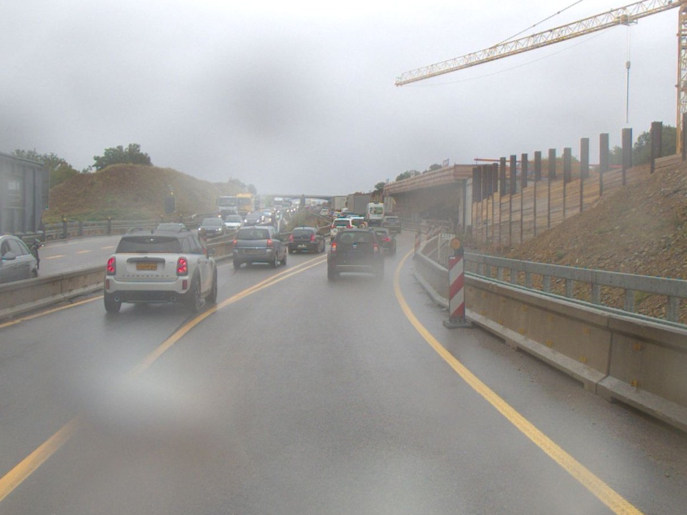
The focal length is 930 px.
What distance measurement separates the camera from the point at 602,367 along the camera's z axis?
388 inches

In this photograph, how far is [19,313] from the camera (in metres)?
16.7

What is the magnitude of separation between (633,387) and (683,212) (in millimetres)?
15916

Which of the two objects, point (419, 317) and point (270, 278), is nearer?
point (419, 317)

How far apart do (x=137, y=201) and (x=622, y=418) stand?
11084 millimetres

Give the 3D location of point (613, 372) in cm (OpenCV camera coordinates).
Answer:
(272, 111, 948)

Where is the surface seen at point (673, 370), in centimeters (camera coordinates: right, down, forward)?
(282, 92, 803)

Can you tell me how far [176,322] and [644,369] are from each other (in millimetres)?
9341

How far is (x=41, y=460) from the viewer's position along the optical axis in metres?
6.35

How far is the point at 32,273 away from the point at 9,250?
0.71m

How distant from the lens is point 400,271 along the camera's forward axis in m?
16.6

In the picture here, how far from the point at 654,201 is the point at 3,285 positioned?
18925mm

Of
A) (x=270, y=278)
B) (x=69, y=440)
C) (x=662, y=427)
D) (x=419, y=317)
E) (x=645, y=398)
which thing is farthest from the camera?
(x=270, y=278)

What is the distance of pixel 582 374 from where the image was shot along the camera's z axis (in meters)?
10.2

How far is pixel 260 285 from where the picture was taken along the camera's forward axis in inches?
1051

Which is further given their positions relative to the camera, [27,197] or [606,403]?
[27,197]

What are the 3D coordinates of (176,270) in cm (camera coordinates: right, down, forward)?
(-311, 24, 1712)

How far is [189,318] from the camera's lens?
17.1m

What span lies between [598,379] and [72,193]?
34.9 feet

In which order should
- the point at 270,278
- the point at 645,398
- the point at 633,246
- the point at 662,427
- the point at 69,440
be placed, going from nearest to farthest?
the point at 69,440 → the point at 662,427 → the point at 645,398 → the point at 633,246 → the point at 270,278

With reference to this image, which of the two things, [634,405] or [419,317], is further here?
[419,317]

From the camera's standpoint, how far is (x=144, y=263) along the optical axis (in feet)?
55.6

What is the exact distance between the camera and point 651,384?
8586 millimetres
